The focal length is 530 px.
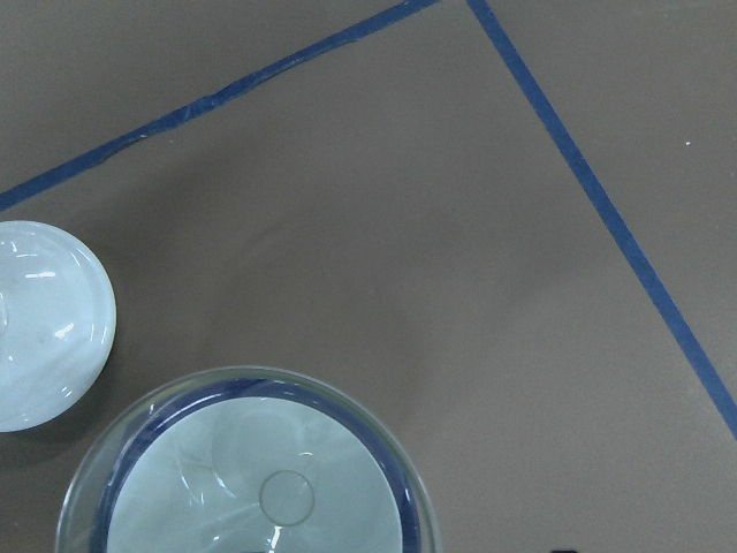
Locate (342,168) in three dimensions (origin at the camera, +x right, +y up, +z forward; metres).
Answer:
(-0.014, 0.061, 0.298)

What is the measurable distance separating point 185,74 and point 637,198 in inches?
10.40

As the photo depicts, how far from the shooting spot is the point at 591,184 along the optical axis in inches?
11.62

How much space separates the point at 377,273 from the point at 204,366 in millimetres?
104

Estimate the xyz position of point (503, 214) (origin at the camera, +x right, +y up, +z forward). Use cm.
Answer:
(7.4, 3.5, 29.3)

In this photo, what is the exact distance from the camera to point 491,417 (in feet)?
0.908

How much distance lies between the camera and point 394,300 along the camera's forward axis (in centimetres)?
28.7

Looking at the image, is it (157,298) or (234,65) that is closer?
(157,298)

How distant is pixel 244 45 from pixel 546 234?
0.203m

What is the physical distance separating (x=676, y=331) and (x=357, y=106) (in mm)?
212

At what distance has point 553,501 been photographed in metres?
0.270

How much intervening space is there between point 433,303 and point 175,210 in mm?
151

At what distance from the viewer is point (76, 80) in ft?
1.013

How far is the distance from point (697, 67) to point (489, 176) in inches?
5.47

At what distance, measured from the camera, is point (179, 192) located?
297 millimetres

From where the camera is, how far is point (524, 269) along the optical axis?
288 millimetres

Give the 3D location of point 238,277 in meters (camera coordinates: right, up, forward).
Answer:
(-0.070, 0.001, 0.289)

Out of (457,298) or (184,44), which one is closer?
(457,298)

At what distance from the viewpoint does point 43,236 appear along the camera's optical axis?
28.3 centimetres

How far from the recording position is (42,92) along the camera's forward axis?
308 millimetres
